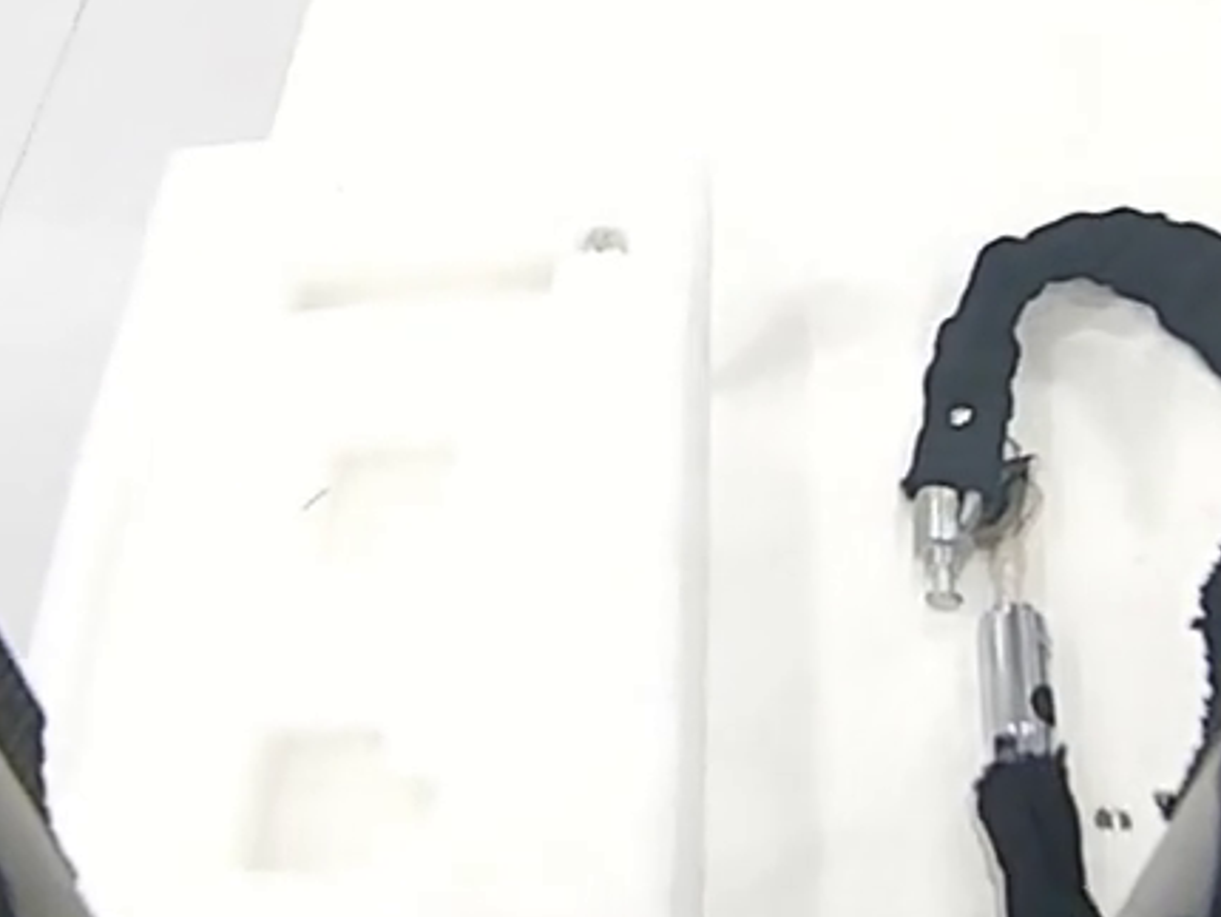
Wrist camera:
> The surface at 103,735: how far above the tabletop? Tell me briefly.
Its height is 3.5 cm.
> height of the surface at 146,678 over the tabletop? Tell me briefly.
It's 3.3 cm up.
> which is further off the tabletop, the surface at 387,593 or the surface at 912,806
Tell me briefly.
The surface at 387,593 is higher.
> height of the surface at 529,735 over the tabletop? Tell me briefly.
It's 3.6 cm up.
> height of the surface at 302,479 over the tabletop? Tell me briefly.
It's 3.1 cm up.
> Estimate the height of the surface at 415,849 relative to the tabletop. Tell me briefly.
It's 3.3 cm up.
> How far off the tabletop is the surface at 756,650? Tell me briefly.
It's 0.0 cm up.
